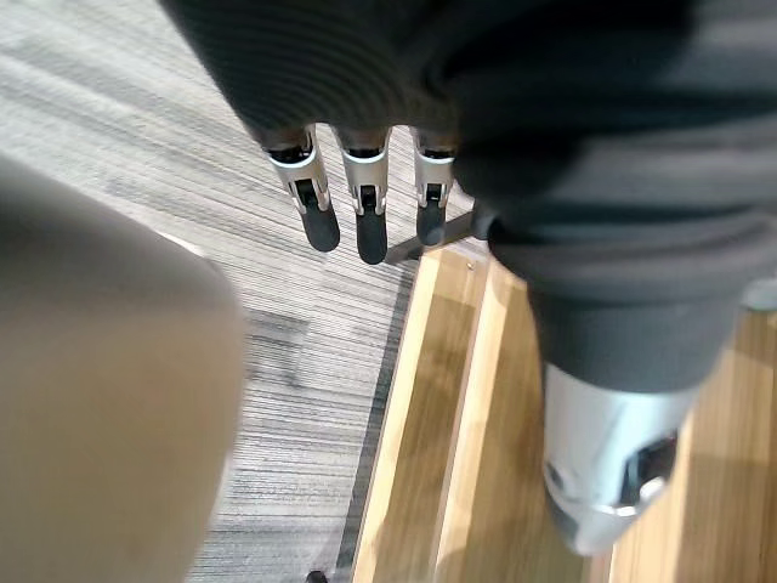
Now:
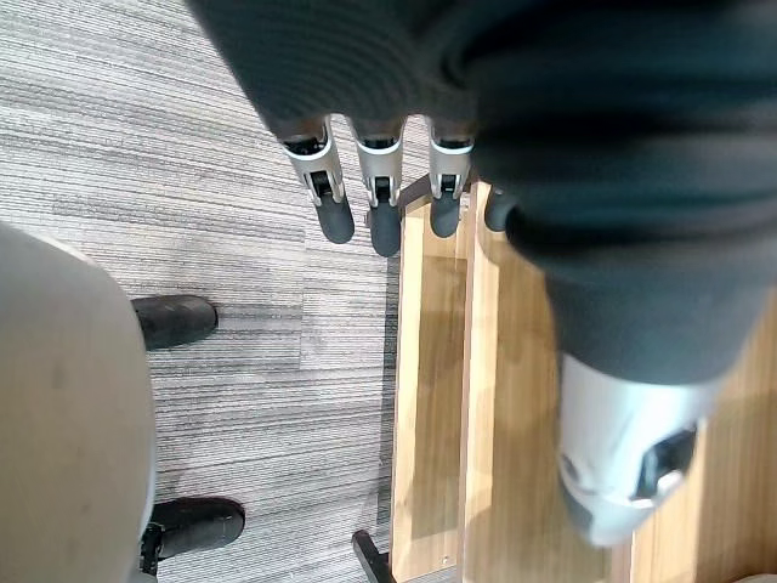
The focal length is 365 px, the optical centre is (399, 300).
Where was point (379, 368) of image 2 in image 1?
[369, 399]
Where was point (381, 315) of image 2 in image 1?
[381, 346]
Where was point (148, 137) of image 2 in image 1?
[209, 146]
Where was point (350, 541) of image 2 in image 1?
[304, 580]
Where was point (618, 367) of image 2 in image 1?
on the gripper
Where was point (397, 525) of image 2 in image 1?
[360, 565]
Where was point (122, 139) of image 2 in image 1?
[185, 142]
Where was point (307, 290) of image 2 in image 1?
[317, 309]
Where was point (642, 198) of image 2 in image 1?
on the gripper
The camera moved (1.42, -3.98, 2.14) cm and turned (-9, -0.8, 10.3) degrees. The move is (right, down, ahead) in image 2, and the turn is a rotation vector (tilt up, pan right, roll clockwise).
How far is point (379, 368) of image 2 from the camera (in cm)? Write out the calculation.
In image 1: (369, 399)
Lens distortion: small
Corrected for the turn = (369, 399) rotated by (9, 0.8, -10.3) degrees = (388, 343)
Shift in y = 343 - 368 = -25 px
Pixels from centre = 343 - 300 = 43 px
Depth = (focal length · move down - pixels from centre · move ahead) / shift = (365 · (-3.98) - 43 · 2.14) / (-25) = (-1452.7 - 92.02) / (-25) = -1544.72 / (-25) = 61.8 cm
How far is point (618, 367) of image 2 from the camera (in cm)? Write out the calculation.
In image 1: it moves with the camera, so can't triangulate
Estimated depth ≈ 6.2 cm
